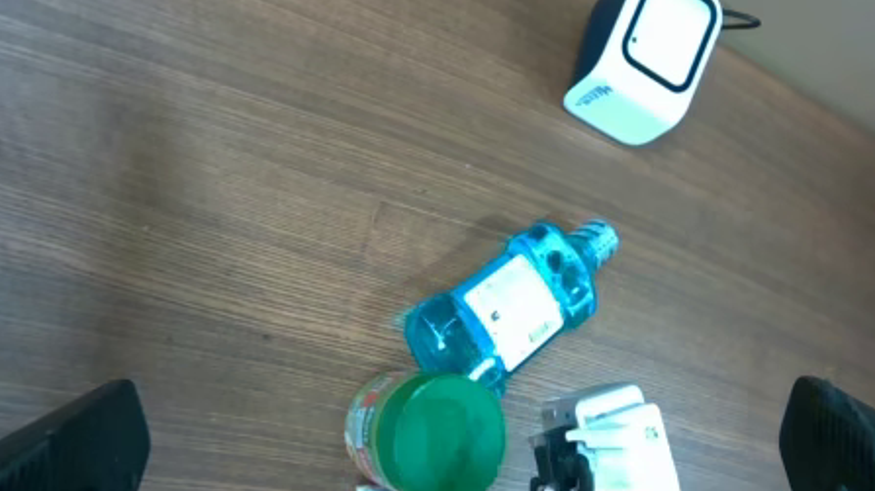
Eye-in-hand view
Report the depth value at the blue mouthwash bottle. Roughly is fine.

approximately 16 inches

